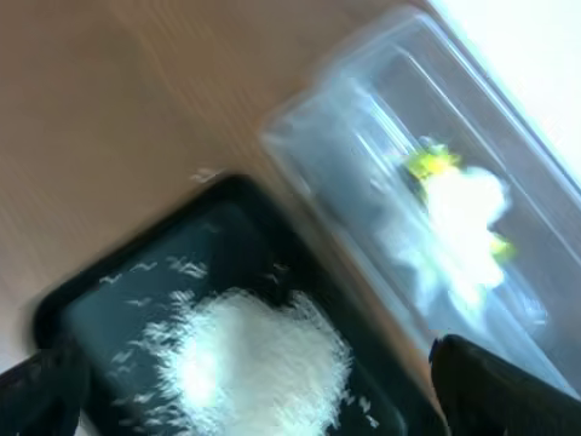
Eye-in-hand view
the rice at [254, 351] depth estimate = 30 centimetres.
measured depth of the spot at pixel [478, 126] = 47 centimetres.
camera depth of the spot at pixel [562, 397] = 7 centimetres.
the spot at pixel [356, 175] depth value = 35 centimetres.
